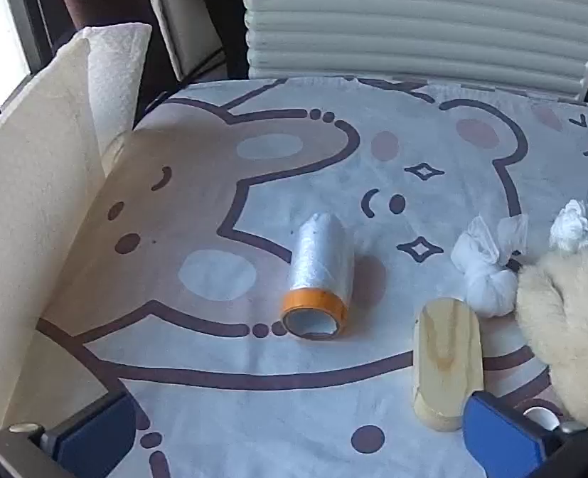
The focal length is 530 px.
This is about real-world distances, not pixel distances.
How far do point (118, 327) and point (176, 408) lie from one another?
89 mm

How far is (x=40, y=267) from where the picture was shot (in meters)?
0.398

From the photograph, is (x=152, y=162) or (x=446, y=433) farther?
(x=152, y=162)

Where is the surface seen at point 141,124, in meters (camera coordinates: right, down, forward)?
(-0.176, -0.134, 0.588)

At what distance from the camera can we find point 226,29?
624 millimetres

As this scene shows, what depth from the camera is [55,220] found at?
416 millimetres

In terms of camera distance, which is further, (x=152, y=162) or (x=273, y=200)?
(x=152, y=162)

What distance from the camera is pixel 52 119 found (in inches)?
15.49

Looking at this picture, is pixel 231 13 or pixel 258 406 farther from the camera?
pixel 231 13

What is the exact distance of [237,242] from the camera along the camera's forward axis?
0.442m

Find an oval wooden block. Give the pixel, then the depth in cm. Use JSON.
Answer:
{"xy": [446, 360], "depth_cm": 33.2}

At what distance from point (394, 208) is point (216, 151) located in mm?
190

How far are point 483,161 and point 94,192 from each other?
0.386m

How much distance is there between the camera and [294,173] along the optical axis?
49.9cm

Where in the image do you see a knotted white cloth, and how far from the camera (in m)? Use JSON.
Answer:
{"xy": [485, 264], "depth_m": 0.377}

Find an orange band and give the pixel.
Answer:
[301,302]

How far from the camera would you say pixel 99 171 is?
1.665 ft

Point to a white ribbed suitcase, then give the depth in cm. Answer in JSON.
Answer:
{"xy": [430, 4], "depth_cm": 52.6}

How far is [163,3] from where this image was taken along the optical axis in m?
0.529

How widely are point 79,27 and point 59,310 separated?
315 millimetres

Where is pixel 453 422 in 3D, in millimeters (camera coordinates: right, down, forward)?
(101, 115, 310)

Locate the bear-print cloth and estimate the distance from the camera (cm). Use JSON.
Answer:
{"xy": [274, 424], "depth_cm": 33.0}
